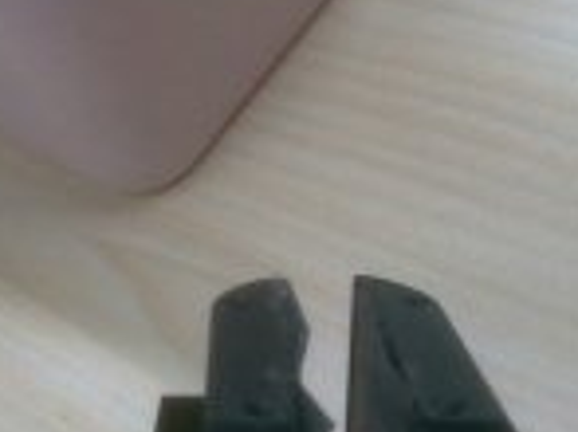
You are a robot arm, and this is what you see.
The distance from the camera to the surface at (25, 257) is 24.7 cm.
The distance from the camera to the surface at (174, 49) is 22.2 cm.
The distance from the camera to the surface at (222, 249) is 23.4 cm.
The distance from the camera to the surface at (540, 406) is 19.4 cm.
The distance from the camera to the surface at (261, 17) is 24.6 cm.
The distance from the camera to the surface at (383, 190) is 23.2 cm.
